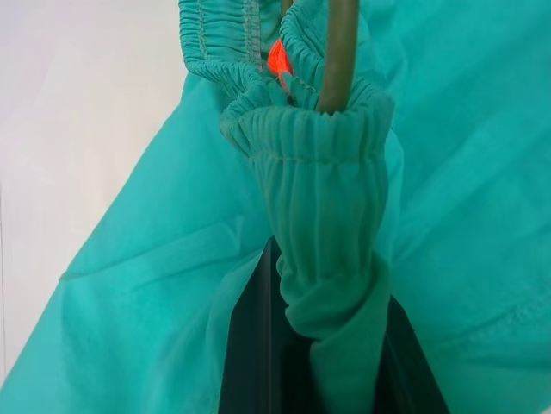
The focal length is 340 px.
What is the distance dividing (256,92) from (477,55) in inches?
3.84

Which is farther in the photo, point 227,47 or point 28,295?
point 28,295

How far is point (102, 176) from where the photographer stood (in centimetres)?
18.7

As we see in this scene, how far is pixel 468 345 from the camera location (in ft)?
0.319

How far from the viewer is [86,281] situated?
0.136 m

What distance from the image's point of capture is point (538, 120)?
12.0 centimetres

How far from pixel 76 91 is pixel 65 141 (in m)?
0.034

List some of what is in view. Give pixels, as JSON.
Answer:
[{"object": "thin grey wire hanger", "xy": [337, 52]}]

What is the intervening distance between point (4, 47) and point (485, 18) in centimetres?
32.5

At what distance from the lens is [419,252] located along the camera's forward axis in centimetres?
10.1

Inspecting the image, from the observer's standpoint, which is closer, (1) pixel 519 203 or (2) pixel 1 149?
(1) pixel 519 203

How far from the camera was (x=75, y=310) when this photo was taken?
13.5cm

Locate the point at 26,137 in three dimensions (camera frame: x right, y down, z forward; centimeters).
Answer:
(-17.0, -4.9, 22.8)

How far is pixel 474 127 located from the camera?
11.8 centimetres

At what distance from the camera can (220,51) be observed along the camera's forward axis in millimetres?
115

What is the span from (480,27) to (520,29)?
0.015 m

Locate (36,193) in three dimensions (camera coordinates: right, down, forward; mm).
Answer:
(-152, -10, 212)

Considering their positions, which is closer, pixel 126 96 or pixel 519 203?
pixel 519 203
